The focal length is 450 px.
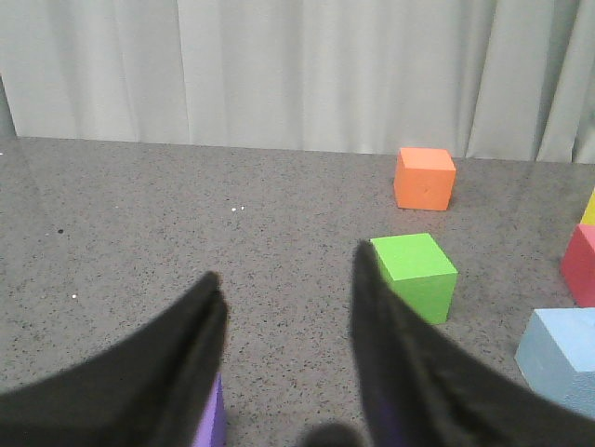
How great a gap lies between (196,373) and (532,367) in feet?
1.20

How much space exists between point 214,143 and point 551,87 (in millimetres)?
517

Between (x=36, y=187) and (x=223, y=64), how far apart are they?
0.31 meters

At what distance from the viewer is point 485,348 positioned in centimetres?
40.8

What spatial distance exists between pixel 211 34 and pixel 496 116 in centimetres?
43.9

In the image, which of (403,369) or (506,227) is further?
(506,227)

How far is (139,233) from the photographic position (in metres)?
0.54

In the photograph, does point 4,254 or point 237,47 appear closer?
point 4,254

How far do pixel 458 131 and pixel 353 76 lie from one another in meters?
0.19

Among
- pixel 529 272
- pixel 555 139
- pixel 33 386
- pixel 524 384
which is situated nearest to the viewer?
pixel 33 386

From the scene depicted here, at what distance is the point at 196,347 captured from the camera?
9.2 centimetres

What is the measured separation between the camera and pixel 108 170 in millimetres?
672

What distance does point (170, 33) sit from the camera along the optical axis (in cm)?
66.5

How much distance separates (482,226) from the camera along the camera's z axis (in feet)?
1.87

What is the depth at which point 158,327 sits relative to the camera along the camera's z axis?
0.290 feet

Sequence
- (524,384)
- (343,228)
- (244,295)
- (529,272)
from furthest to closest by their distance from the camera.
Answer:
(343,228)
(529,272)
(244,295)
(524,384)

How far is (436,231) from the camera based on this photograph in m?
0.56

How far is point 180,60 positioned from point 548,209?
558 mm

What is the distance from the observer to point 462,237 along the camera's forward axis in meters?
0.55

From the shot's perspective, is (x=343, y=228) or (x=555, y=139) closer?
(x=343, y=228)

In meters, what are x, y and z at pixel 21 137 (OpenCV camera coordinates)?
(-0.458, -0.108, 0.762)

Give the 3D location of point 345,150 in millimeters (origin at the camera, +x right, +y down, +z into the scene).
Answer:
(77, -86, 745)

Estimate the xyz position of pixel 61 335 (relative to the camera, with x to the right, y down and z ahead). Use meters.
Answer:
(-0.211, 0.118, 0.411)
